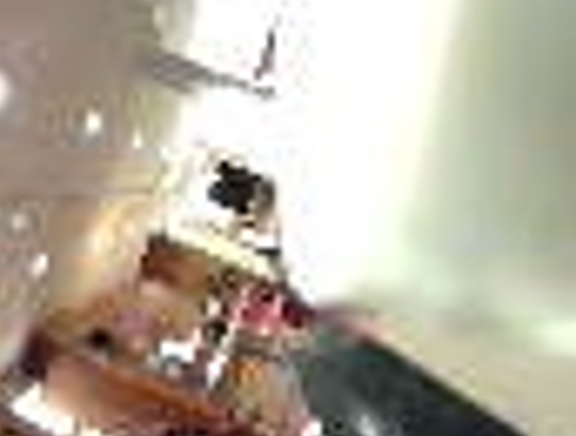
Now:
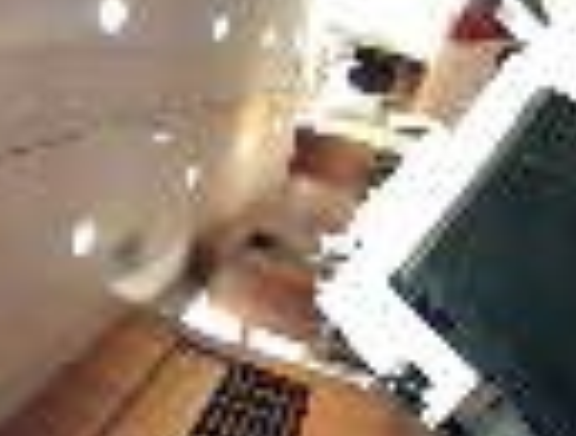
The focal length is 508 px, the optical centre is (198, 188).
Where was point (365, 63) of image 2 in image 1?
[224, 178]
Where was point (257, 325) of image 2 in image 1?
[89, 424]
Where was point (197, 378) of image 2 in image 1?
out of view
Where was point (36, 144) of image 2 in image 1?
out of view
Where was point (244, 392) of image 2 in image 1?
out of view
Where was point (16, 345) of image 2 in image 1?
out of view
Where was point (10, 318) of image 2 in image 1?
out of view
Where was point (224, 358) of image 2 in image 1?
out of view
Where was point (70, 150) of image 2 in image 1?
out of view
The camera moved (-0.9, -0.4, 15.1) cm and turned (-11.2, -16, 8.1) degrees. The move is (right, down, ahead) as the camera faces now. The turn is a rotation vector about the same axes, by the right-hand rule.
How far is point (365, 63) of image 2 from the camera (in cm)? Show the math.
Match in image 1: (224, 178)
Lens distortion: too large to triangulate
Estimated depth ≈ 578.1 cm
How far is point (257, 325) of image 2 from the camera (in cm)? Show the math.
Match in image 1: (89, 424)
Lens distortion: too large to triangulate
Estimated depth ≈ 560.1 cm
